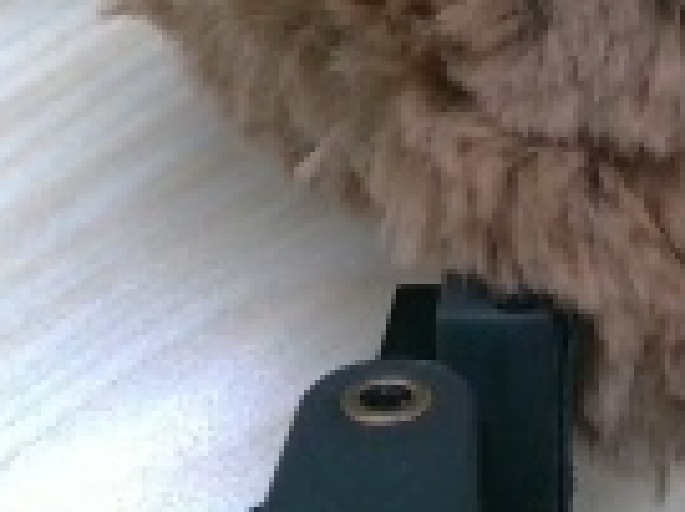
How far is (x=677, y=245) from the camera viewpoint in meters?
0.081

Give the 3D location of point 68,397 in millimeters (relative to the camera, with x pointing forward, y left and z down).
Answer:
(150, 34, 18)

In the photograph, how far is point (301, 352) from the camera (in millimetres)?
149

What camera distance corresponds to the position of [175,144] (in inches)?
6.71

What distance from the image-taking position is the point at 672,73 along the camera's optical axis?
77mm

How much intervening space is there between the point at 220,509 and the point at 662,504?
5.3 centimetres

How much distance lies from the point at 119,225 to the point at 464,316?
0.298 feet

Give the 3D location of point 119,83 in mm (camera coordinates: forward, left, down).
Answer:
(178, 34, -27)

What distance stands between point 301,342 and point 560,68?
79 mm

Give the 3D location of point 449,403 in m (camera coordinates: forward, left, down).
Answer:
(0.073, -0.007, 0.010)

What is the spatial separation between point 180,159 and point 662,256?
10.0 centimetres

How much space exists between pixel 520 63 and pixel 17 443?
0.094 meters

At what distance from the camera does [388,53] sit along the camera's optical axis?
0.081 m

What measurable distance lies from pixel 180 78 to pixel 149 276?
3.5 centimetres

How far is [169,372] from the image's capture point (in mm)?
150

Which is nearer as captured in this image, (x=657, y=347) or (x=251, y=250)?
(x=657, y=347)

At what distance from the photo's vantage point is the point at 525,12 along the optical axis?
7.8 cm

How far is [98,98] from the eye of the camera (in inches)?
6.97

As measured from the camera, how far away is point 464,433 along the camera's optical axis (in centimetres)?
7.0
